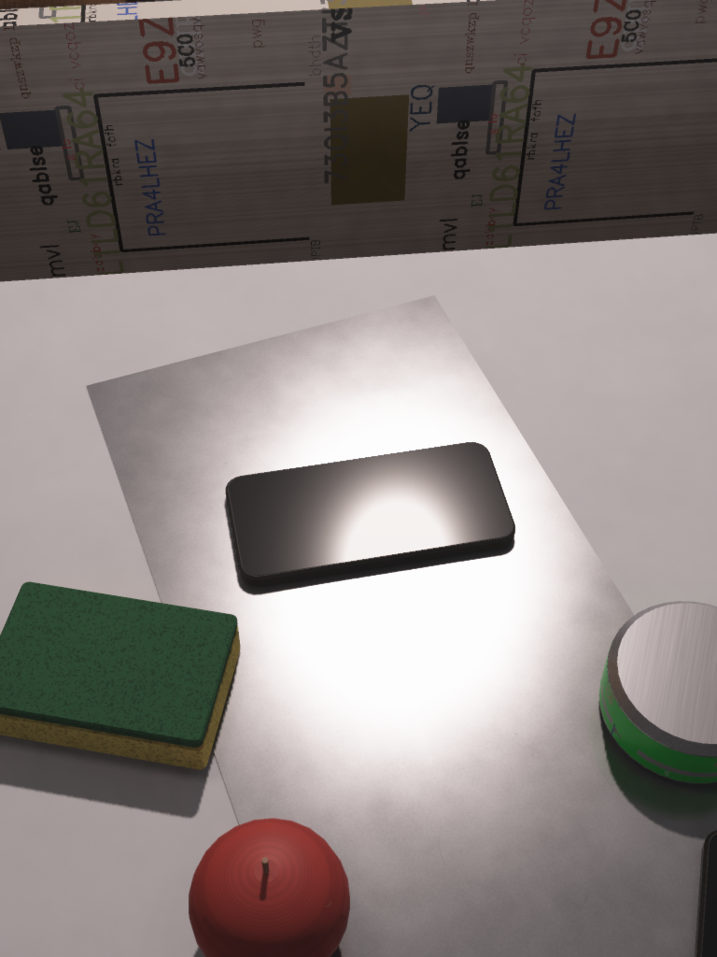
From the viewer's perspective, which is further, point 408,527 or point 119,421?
point 119,421

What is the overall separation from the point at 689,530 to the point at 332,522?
19.5 cm

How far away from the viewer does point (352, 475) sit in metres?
0.724

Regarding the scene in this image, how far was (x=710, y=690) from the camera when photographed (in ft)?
1.987

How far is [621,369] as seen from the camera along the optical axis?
791 millimetres

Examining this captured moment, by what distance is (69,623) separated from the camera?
0.635 metres

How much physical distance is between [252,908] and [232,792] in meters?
0.101

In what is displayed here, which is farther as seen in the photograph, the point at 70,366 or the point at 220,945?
the point at 70,366

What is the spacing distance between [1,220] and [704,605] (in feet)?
1.876

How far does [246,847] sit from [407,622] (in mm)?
176

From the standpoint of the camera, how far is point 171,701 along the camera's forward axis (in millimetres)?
608

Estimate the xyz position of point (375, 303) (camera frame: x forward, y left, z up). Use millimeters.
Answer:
(828, -11, 111)

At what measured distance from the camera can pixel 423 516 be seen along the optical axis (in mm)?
705

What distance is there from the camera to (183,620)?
637 millimetres

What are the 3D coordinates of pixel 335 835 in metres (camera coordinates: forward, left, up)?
(0.596, 0.010, -0.163)

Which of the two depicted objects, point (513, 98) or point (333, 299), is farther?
point (513, 98)

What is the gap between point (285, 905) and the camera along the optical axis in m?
0.513
